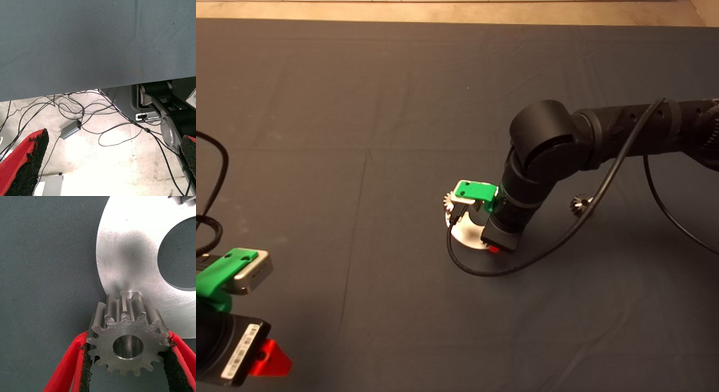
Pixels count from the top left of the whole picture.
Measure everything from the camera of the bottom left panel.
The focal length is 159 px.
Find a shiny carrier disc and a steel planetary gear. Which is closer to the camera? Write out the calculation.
Shiny carrier disc: at (142, 257), depth ~ 10.7 cm
Steel planetary gear: at (126, 345), depth ~ 8.5 cm
Depths: 8.5 < 10.7
Closer to the camera: steel planetary gear
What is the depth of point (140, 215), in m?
0.10
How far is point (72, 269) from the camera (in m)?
0.12
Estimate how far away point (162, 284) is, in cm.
11.3
